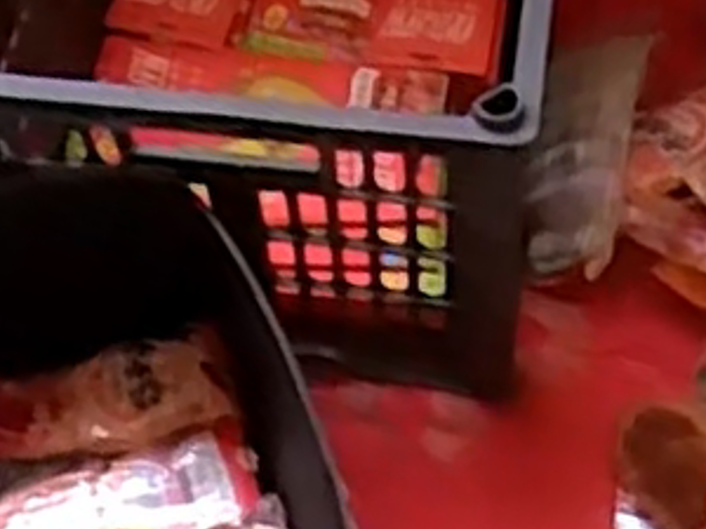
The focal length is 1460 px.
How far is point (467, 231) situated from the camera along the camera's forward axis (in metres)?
0.849

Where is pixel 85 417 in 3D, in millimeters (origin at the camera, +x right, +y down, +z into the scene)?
(-168, 96, 933)

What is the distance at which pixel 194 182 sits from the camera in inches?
32.23

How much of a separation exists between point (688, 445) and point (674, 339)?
0.083 meters

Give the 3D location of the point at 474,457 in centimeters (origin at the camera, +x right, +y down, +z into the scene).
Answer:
(7.6, 12.1, 94.1)

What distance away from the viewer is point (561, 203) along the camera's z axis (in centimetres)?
100.1

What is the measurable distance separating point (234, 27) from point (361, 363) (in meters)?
0.262

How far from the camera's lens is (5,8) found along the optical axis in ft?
2.873

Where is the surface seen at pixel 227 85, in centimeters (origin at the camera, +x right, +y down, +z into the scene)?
(-8.9, -12.6, 102.7)

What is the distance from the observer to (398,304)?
36.65 inches

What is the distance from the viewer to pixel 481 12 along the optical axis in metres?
1.046

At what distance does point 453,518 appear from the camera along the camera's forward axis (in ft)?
3.006

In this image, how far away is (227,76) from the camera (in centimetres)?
103.2

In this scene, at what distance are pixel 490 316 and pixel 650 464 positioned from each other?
131 millimetres

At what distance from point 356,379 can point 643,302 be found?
0.647 feet

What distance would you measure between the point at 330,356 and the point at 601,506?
200 mm

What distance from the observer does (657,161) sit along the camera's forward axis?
1.018m
